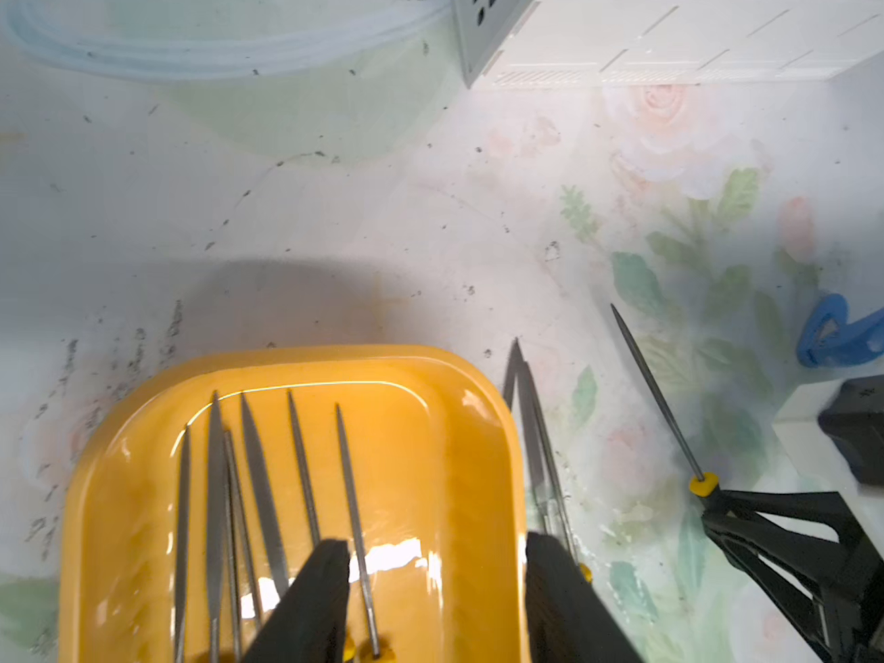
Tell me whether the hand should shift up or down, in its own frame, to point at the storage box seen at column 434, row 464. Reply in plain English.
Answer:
In gripper coordinates, the vertical direction toward the storage box seen at column 434, row 464 is down.
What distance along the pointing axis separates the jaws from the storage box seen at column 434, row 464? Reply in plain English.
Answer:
Ignoring sideways offset, the storage box seen at column 434, row 464 is ahead of the fingertips along the tool axis by 11.9 centimeters.
